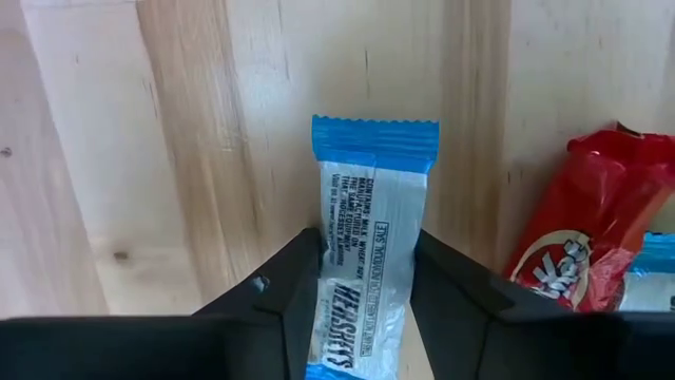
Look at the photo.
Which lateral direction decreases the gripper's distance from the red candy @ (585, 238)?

Right.

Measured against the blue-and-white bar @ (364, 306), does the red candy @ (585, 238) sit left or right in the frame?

Right.

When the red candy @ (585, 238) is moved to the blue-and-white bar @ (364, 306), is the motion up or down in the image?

Down.

